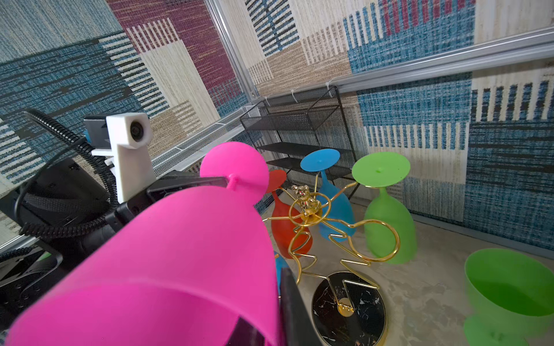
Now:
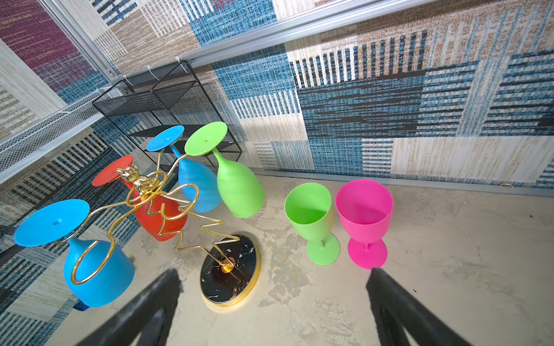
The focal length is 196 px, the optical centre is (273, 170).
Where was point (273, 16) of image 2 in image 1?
[469, 38]
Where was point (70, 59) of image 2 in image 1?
[229, 83]
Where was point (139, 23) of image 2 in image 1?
[294, 53]
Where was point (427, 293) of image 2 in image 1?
out of view
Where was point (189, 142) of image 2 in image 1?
[355, 170]
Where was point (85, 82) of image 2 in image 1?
[234, 101]
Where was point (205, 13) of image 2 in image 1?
[371, 40]
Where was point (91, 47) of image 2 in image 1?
[245, 74]
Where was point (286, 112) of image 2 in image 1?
[441, 147]
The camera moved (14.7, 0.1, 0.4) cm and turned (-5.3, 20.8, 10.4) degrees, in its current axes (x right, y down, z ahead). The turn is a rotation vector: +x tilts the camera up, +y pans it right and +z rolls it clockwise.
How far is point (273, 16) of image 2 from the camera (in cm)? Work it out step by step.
Same point in image 1: (469, 38)
Lens distortion: small, but non-square pixels can throw off triangulation
Depth by eye: about 37.9 cm
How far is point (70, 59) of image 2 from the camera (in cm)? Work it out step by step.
Same point in image 1: (229, 83)
Lens distortion: small, but non-square pixels can throw off triangulation
Depth by eye: about 60.0 cm
